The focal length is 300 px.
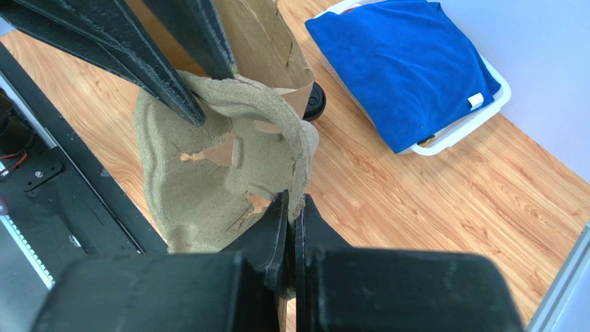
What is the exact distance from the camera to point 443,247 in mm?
549

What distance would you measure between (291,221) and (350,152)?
1.674 ft

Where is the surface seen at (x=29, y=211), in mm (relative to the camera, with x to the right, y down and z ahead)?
(-438, 78, 493)

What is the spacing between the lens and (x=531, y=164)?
2.081 feet

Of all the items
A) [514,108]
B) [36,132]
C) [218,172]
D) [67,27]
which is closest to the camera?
[67,27]

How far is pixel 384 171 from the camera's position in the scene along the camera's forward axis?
0.59 m

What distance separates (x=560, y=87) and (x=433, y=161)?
257 millimetres

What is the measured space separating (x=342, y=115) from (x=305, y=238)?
56.5 cm

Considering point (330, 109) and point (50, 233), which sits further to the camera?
point (330, 109)

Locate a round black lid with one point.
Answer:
[315, 101]

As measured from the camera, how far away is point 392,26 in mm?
575

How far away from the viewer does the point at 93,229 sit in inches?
19.48

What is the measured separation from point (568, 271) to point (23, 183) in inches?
40.06

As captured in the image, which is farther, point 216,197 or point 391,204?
point 391,204

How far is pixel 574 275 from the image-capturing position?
57.9 cm

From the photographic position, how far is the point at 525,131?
0.66 m

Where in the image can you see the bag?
(263, 42)

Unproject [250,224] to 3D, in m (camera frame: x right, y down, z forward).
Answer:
(-0.022, 0.033, 0.162)

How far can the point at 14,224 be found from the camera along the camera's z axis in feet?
1.59
